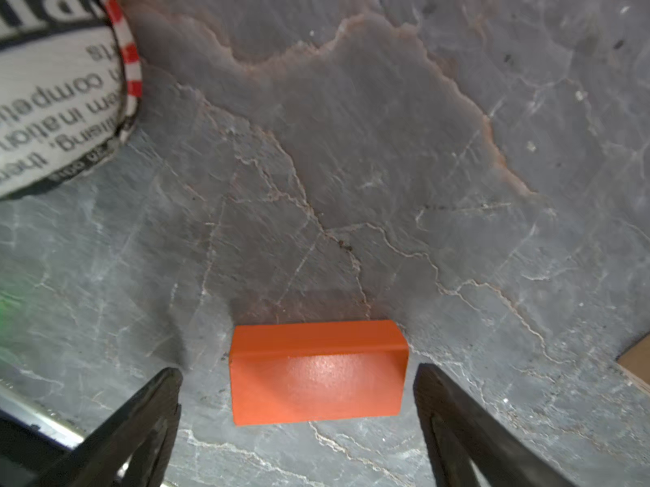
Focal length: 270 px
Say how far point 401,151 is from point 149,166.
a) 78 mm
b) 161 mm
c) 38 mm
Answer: a
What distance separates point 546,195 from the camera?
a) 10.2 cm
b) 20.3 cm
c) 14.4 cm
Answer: a
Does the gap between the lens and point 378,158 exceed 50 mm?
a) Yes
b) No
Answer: a
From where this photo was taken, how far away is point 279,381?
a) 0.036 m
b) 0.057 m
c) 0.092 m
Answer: c
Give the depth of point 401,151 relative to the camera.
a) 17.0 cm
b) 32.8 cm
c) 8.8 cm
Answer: c
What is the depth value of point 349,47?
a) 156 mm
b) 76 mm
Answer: b
